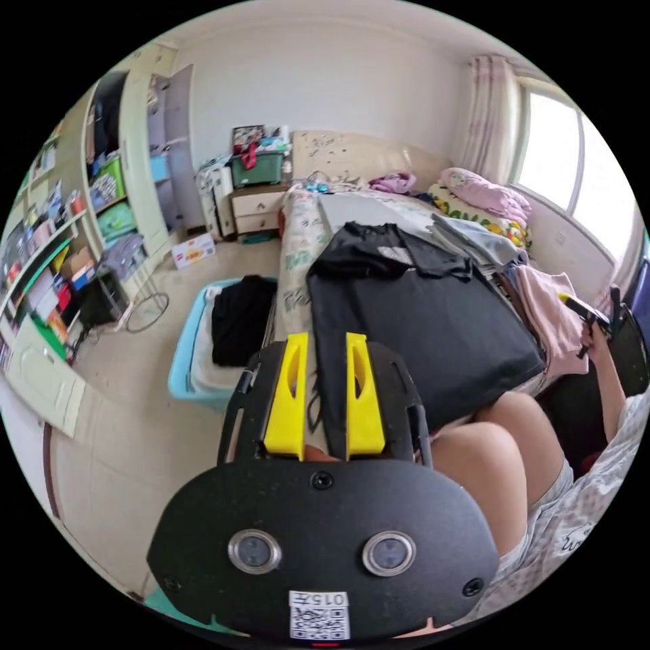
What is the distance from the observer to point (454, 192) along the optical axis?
3.994 feet

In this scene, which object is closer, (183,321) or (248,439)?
(248,439)

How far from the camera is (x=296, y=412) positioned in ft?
0.235

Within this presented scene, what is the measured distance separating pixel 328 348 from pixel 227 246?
1.889 m

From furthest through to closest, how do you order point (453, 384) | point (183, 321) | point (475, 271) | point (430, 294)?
point (183, 321) > point (475, 271) > point (430, 294) > point (453, 384)

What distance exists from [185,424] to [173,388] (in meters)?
0.313

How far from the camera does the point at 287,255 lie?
0.598 meters

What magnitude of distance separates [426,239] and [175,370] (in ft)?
3.585

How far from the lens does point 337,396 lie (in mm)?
259

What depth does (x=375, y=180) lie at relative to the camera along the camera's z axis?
1.678m

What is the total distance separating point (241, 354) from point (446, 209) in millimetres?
1928

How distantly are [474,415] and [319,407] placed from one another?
0.907 ft

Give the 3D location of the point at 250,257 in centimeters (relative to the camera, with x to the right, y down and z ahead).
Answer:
(-67.1, -63.1, 150.3)

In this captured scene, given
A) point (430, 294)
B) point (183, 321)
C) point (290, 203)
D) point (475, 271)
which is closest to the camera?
point (430, 294)

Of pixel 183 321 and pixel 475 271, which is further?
pixel 183 321

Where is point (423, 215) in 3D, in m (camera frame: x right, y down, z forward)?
(0.689, -0.822, 1.116)

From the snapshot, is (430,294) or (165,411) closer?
(430,294)

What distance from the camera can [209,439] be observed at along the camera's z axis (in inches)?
23.39

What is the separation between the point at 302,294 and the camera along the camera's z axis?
0.425m

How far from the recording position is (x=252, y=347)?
1.891ft

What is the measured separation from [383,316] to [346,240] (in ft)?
1.236

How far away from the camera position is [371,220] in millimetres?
824

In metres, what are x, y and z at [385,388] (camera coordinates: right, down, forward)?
(0.026, 0.026, 0.081)
